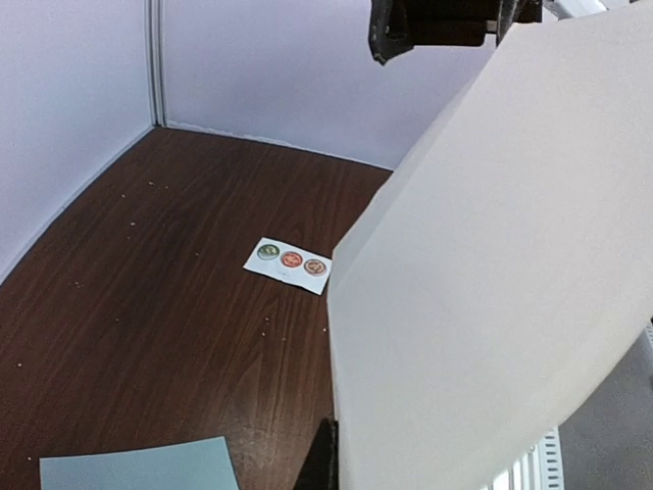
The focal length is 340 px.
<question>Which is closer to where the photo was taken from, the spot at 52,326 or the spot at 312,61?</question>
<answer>the spot at 52,326</answer>
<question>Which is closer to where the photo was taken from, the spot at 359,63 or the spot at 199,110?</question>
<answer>the spot at 359,63</answer>
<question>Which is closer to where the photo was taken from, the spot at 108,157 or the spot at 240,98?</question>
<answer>the spot at 108,157</answer>
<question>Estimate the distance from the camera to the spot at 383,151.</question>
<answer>741 millimetres</answer>
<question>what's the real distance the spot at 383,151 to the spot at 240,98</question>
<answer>347 millimetres</answer>
